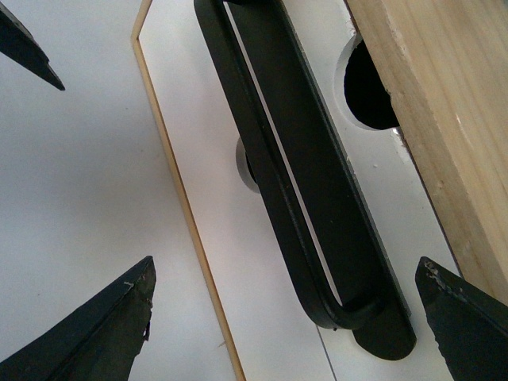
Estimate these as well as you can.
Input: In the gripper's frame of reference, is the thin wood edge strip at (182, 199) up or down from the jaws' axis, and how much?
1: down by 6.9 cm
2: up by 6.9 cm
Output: 1
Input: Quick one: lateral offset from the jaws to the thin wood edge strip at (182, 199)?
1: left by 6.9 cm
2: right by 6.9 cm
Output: 1
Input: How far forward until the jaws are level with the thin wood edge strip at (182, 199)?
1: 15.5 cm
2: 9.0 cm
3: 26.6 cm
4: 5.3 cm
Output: 1
